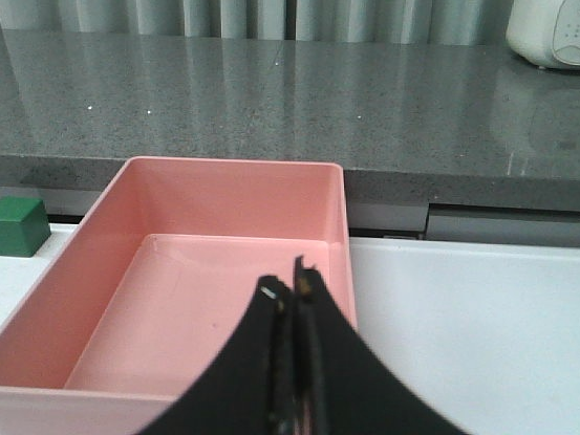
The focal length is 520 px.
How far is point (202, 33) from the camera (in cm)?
118.2
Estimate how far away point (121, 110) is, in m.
0.74
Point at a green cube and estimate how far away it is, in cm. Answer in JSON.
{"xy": [15, 225], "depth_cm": 56.3}
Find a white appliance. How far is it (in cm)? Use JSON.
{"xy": [564, 16], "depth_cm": 87.1}
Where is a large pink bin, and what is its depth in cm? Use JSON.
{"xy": [143, 298], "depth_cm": 51.7}
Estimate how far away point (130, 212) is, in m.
0.57
